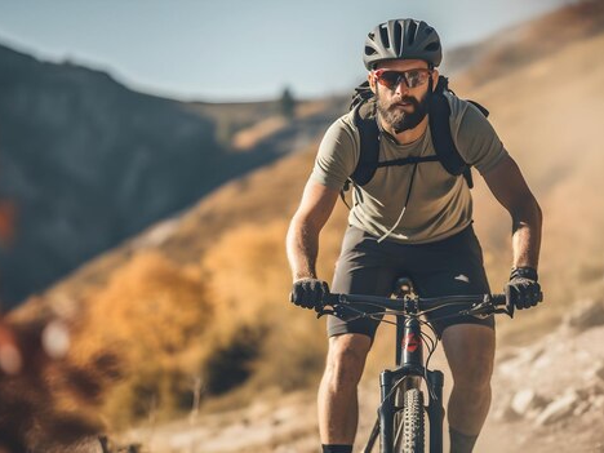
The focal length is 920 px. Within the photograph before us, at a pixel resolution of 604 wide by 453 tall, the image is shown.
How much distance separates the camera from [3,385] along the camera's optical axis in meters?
1.54

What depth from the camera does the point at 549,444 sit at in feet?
22.5

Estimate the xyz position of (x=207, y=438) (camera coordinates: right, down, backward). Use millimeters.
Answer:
(-1805, 4033, -17578)

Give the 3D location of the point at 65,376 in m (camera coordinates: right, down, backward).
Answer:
(-0.39, 0.25, -1.54)

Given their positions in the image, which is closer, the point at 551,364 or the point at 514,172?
the point at 514,172

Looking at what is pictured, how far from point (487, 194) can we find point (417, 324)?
26658 millimetres

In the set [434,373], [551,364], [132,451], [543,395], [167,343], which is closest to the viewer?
[434,373]

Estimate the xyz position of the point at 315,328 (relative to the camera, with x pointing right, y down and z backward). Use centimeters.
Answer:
(40, 297, -2675)

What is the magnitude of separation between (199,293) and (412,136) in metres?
46.9

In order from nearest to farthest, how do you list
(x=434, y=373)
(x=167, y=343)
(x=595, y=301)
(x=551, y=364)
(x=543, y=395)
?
(x=434, y=373), (x=543, y=395), (x=551, y=364), (x=595, y=301), (x=167, y=343)

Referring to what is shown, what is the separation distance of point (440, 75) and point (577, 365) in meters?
5.49

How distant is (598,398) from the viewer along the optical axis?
23.9 feet

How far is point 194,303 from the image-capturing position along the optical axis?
4874 centimetres

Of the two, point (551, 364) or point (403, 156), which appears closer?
point (403, 156)

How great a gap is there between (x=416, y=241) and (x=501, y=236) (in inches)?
888

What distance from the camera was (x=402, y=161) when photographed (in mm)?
4057

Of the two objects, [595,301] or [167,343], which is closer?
[595,301]

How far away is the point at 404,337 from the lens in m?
3.84

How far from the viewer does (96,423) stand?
163 cm

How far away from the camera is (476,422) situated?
4.06m

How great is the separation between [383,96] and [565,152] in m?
34.2

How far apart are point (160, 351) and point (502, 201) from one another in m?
38.4

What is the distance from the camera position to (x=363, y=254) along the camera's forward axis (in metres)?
4.24
